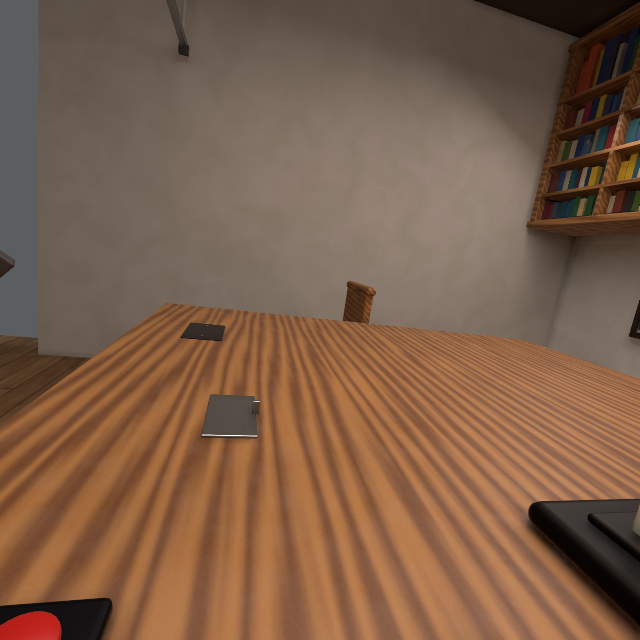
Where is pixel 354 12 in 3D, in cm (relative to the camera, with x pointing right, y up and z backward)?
(27.5, 245.2, -279.4)

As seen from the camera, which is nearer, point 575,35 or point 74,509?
point 74,509

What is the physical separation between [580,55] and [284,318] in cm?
371.4

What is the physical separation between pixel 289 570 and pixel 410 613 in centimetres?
13.0

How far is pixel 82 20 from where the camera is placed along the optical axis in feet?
8.031

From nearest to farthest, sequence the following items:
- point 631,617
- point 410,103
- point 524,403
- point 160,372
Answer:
1. point 631,617
2. point 160,372
3. point 524,403
4. point 410,103

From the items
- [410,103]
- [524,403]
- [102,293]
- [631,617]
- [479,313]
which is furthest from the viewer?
[479,313]

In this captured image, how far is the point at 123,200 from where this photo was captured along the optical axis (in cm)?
272.2

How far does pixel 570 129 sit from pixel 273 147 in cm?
263.3

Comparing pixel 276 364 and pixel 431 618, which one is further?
pixel 276 364

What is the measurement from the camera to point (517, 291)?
3.635m

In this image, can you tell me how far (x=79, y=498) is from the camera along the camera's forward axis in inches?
17.39

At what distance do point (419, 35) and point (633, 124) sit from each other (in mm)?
1808

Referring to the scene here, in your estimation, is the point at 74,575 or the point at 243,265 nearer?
the point at 74,575

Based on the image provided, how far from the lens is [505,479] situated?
0.623 meters

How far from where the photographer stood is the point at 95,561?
1.188 feet

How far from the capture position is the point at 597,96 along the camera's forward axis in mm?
3019

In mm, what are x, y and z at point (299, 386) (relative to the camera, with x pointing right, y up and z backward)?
(-54, -175, -922)

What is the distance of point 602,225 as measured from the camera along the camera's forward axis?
113.47 inches

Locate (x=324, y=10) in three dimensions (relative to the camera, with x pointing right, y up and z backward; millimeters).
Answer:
(35, 2426, -2747)

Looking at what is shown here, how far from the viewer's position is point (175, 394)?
77.1cm

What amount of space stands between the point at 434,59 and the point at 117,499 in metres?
3.748

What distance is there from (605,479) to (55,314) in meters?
3.405
